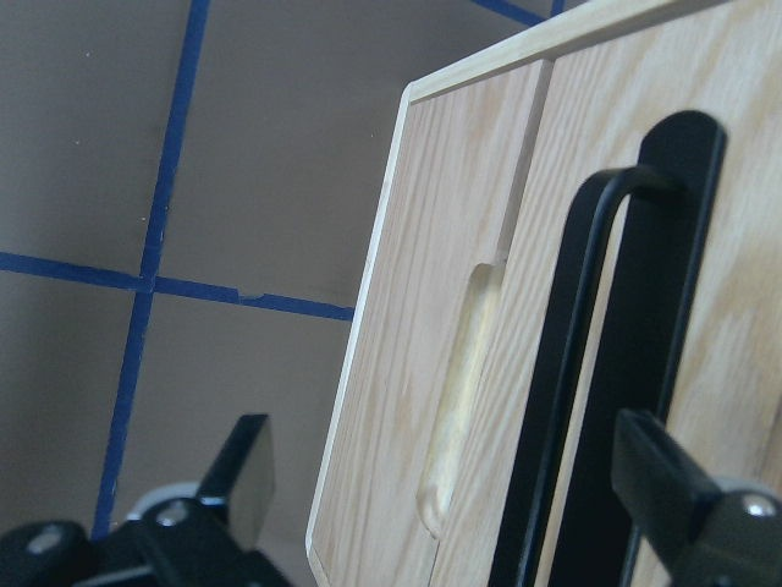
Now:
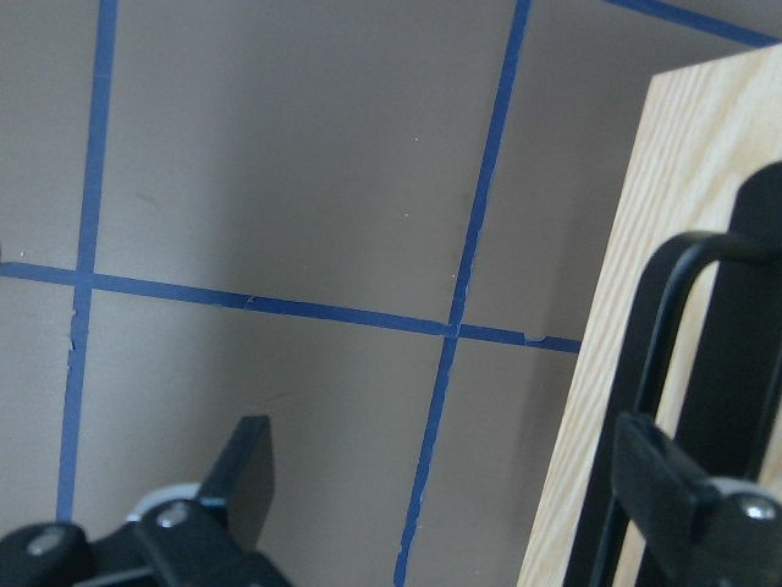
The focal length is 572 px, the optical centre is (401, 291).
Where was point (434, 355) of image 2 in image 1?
[123, 313]
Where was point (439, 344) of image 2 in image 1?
[128, 300]
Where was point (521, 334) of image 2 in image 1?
[233, 290]
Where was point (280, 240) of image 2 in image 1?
out of view
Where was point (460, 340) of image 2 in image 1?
[155, 296]
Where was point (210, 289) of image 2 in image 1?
out of view
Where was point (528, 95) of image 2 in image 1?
[228, 19]
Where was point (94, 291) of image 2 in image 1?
out of view
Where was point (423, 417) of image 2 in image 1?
[112, 389]
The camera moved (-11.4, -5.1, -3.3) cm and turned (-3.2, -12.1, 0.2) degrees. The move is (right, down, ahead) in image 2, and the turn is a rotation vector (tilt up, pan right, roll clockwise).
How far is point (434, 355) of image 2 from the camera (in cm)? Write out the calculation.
In image 1: (123, 313)
Lens distortion: small
With the camera's turn undone = (123, 313) rotated by (3.2, 12.1, -0.2) degrees = (260, 281)
Parallax in x = 260 − 434 = -174 px
Pixels from centre = 260 − 401 = -141 px
Depth = (focal length × move right − pixels from centre × move ahead) ÷ parallax = (572 × (-11.4) − (-141) × (-3.3)) ÷ (-174) = (-6520.8 − 465.3) ÷ (-174) = -6986.1 ÷ (-174) = 40.1 cm
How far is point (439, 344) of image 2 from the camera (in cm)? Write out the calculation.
In image 1: (128, 300)
Lens distortion: small
With the camera's turn undone = (128, 300) rotated by (3.2, 12.1, -0.2) degrees = (264, 269)
Parallax in x = 264 − 439 = -175 px
Pixels from centre = 264 − 401 = -137 px
Depth = (focal length × move right − pixels from centre × move ahead) ÷ parallax = (572 × (-11.4) − (-137) × (-3.3)) ÷ (-175) = (-6520.8 − 452.1) ÷ (-175) = -6972.9 ÷ (-175) = 39.8 cm
